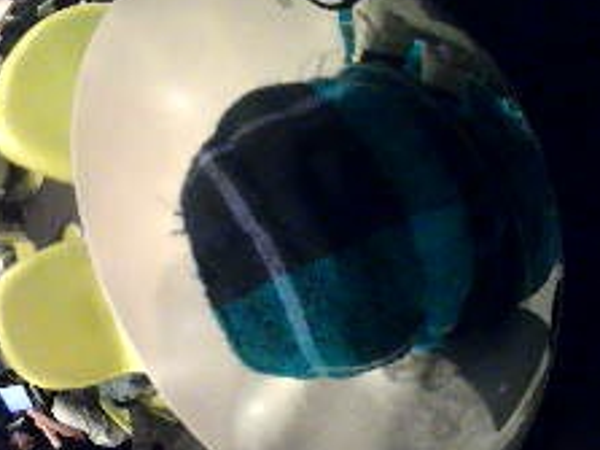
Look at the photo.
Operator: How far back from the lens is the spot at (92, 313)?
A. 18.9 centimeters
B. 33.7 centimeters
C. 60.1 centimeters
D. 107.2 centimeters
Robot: B
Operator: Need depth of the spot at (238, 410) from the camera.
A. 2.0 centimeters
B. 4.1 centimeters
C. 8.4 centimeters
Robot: C
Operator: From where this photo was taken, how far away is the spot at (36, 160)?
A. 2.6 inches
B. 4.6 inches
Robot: B
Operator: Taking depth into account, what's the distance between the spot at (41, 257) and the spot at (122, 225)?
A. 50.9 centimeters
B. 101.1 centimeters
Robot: A
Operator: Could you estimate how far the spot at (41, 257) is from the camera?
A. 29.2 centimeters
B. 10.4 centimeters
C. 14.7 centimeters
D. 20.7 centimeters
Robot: D
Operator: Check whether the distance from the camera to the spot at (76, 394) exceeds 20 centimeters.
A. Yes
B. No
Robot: A
